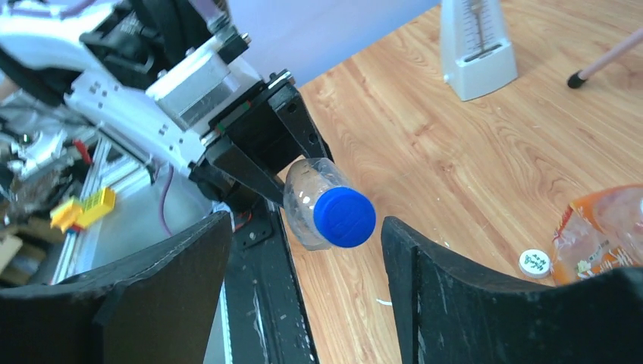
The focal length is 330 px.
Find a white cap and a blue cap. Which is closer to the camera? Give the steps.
White cap: at (534, 262), depth ~ 35.5 cm
Blue cap: at (344, 210), depth ~ 16.1 cm
Compare the depths: 16.1 < 35.5
Answer: blue cap
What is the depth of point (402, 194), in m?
0.493
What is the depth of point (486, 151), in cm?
47.3
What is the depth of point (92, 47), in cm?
29.5
